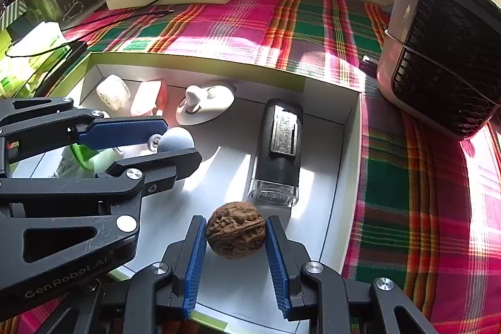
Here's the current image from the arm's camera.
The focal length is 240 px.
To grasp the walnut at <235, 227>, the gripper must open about 1.1 in.
